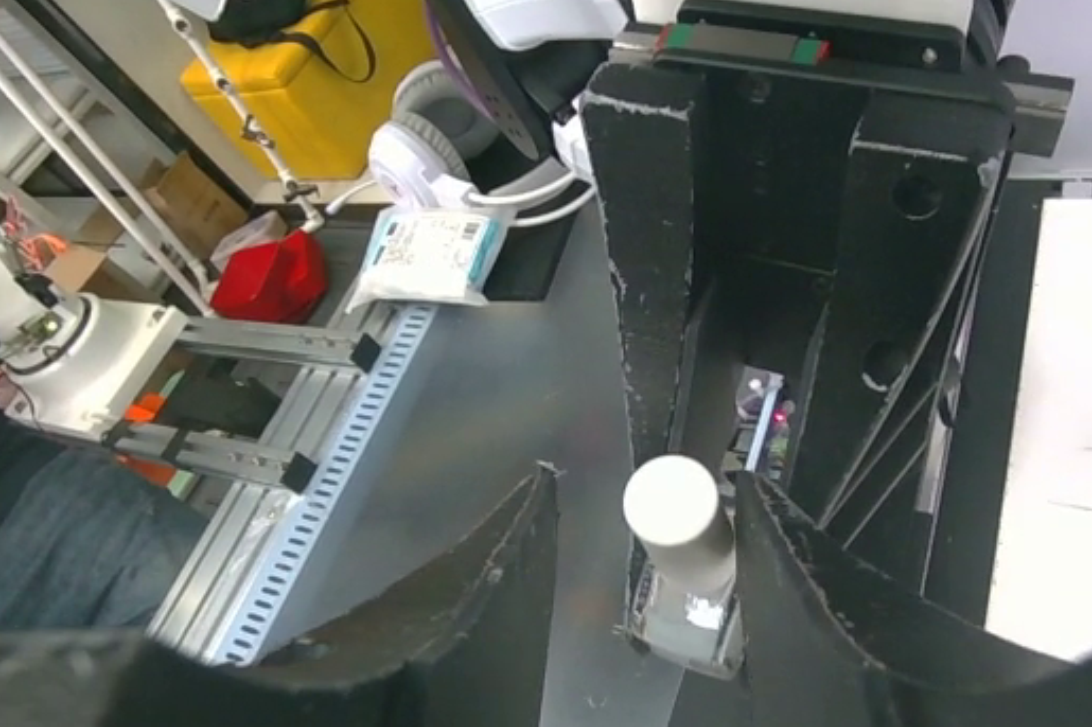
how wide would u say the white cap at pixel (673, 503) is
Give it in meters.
about 0.013 meters
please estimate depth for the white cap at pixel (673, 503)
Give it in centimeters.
about 13.3 centimeters
